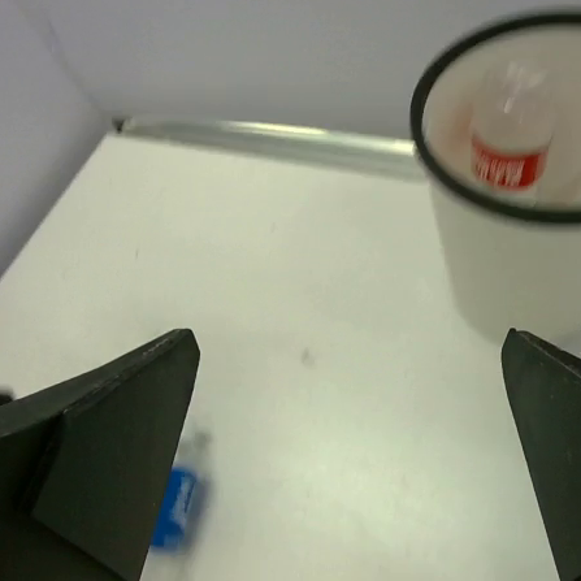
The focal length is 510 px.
Seen from the wrist camera, is moving the red label @ 507,152 toward the blue-label bottle @ 178,504 a move to the right or to the left?
=> left
Would translating the gripper in the image's +x direction increase its horizontal distance from the bin @ 546,271? (Y/N)
=> N
